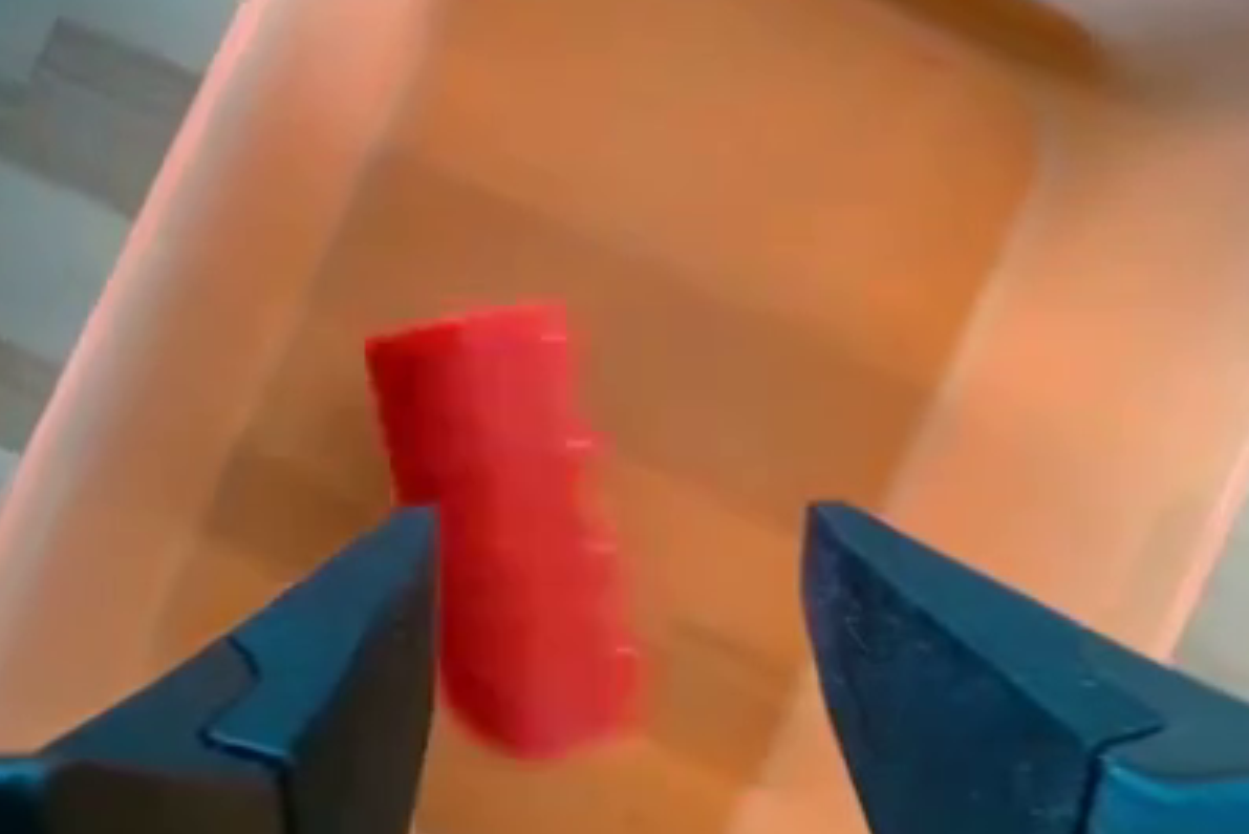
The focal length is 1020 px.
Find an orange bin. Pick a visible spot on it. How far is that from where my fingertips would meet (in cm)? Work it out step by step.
Where the fingertips would meet: pixel (632, 547), depth ≈ 10.9 cm
Orange bin: pixel (926, 215), depth ≈ 18.2 cm
Ahead = object depth − fingertip depth = 18.2 − 10.9 = 7.3 cm
Right of the fingertips ≈ 6.0 cm
Down from the fingertips ≈ -4.7 cm
Distance = √(ahead² + right² + down²) = √(7.3² + 6.0² + (-4.7)²) = 10.6 cm
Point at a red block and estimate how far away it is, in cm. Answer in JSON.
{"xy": [511, 533], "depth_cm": 14.4}
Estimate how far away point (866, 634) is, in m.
0.089
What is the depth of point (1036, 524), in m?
0.152
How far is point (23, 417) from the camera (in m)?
0.173
